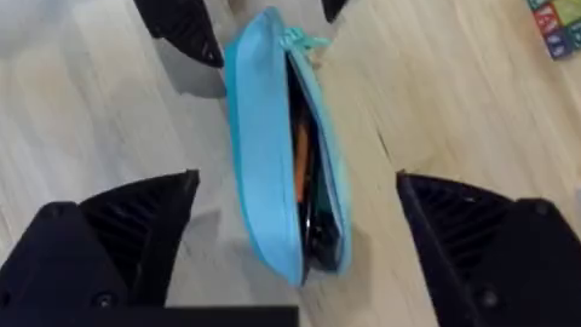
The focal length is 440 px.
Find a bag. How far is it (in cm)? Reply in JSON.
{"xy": [263, 138], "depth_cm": 34.5}
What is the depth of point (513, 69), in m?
0.482
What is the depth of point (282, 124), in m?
0.332
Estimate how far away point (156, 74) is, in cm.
41.1
